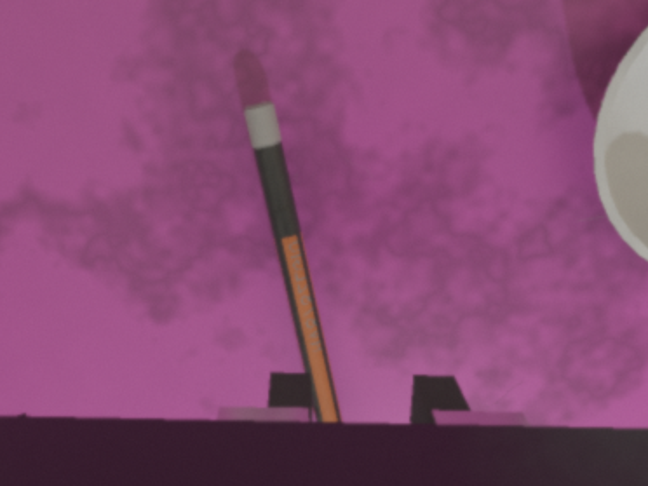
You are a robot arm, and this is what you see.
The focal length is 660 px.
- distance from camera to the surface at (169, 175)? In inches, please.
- about 9.1 inches
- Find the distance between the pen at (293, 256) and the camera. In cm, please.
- about 22.9 centimeters
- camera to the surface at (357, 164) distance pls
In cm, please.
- about 23.1 centimeters
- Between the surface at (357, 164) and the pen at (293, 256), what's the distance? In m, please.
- about 0.039 meters
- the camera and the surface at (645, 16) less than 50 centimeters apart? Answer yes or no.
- yes
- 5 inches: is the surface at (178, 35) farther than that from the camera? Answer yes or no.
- yes
